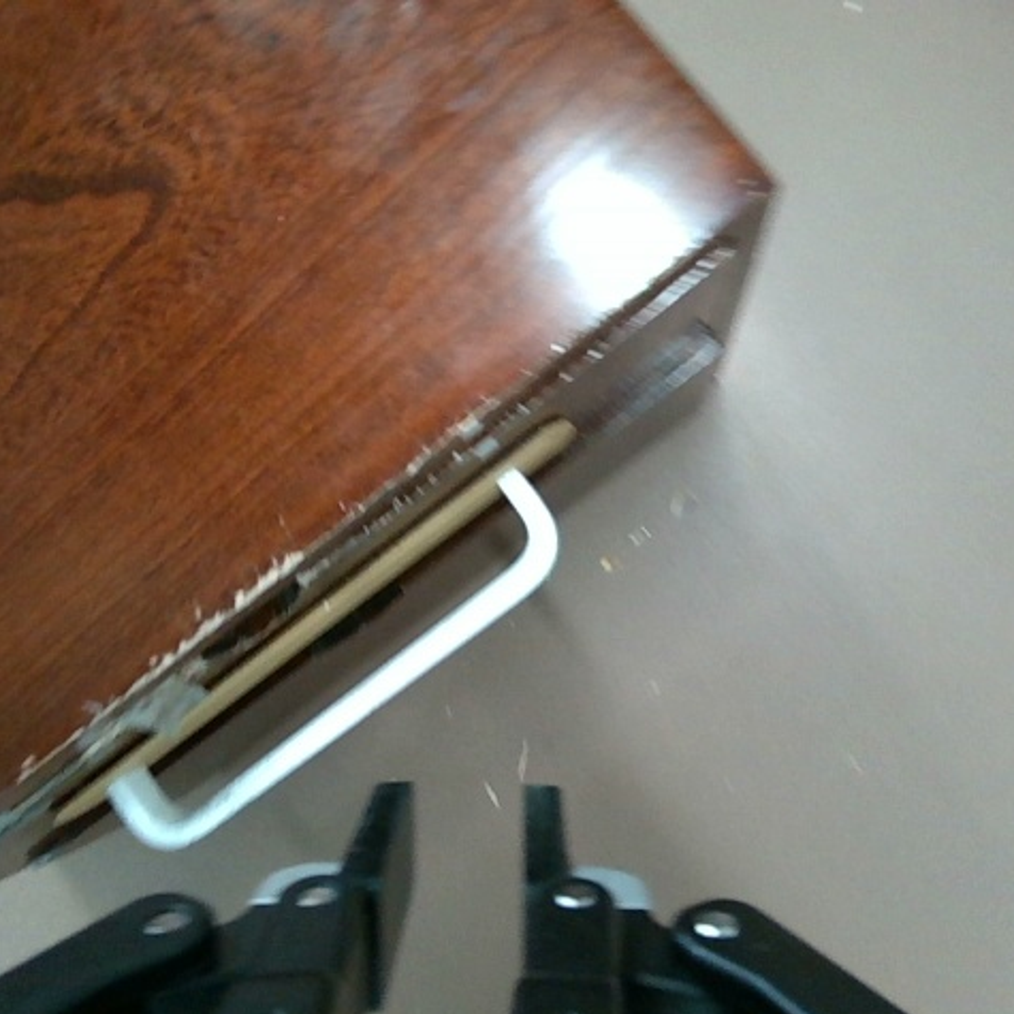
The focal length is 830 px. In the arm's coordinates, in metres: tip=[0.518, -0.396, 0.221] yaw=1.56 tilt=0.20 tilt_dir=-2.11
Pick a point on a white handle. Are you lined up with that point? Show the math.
White handle: at (150, 812)
Where the gripper would land: (580, 657)
Offset right in the image ~ -0.123 m
Offset up in the image ~ -0.026 m
Image right, in the arm's axes = (cos(yaw), sin(yaw)) = (cos(1.56), sin(1.56)) = (0.011, 1.000)
Image up, in the arm's axes = (-sin(yaw), cos(yaw)) = (-1.000, 0.011)
Move = offset right * image right + offset up * image up = -0.123 * (0.011, 1.000) + (-0.026) * (-1.000, 0.011) = (0.025, -0.123) m
New position = tip + move = (0.518, -0.396) + (0.025, -0.123) = (0.543, -0.519) m
Distance to move = sqrt(0.025**2 + (-0.123)**2) = 0.126 m
Lined up (within 0.02 m)? 0.126 >= 0.02, so no
